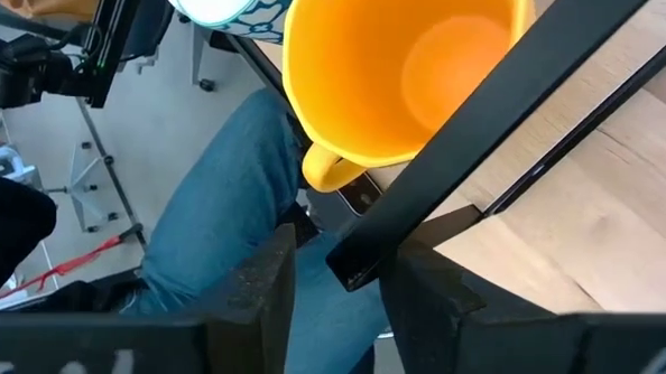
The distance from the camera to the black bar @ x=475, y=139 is 3 inches.
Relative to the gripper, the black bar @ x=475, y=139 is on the right.
